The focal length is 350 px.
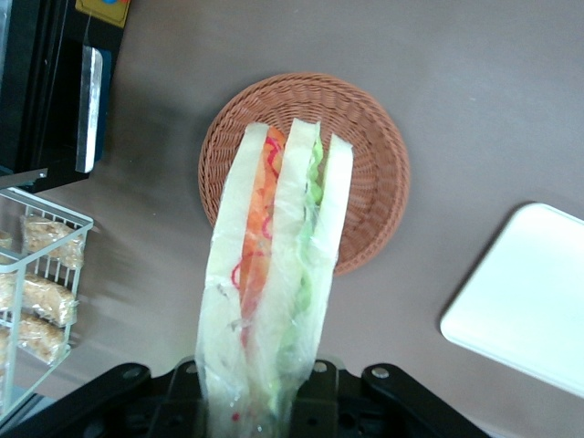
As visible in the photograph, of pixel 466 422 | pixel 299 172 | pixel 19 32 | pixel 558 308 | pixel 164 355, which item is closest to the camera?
pixel 466 422

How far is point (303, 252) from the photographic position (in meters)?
0.110

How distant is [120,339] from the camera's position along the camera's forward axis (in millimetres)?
699

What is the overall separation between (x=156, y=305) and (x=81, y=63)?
0.419 meters

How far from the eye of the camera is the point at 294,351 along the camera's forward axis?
0.334ft

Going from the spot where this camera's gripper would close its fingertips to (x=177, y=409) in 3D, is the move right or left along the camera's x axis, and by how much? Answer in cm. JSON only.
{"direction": "left", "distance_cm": 1.7}

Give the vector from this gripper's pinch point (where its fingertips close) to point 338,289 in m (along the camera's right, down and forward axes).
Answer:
(0.088, 0.060, 0.440)

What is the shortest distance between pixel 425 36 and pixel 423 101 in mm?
82

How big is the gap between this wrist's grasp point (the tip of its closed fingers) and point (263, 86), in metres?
0.375

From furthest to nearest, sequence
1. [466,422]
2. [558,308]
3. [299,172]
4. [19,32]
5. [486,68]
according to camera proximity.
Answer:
[558,308] > [486,68] > [19,32] > [299,172] > [466,422]

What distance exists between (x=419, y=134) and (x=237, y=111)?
257mm

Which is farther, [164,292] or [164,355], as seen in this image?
[164,355]

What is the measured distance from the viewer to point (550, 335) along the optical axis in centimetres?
58.1

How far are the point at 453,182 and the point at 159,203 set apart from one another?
0.464 m

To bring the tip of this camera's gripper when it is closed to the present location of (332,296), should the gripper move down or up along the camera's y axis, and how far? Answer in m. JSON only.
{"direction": "down", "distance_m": 0.072}

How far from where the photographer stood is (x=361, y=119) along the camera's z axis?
478 mm

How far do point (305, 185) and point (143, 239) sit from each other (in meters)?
0.564

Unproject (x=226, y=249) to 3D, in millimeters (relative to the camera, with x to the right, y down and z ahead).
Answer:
(-21, 8, 109)

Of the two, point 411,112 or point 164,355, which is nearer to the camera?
point 411,112

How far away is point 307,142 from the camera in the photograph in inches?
4.95

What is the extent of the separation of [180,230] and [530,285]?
57.5cm

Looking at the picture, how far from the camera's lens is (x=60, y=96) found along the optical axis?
0.409 meters

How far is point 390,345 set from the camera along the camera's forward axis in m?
0.630

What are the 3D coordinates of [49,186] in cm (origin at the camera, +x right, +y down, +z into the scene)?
(-31.8, -4.8, 45.7)

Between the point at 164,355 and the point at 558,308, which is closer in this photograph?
the point at 558,308

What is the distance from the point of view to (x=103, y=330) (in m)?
0.696

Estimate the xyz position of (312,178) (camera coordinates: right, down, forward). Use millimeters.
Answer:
(6, -16, 125)
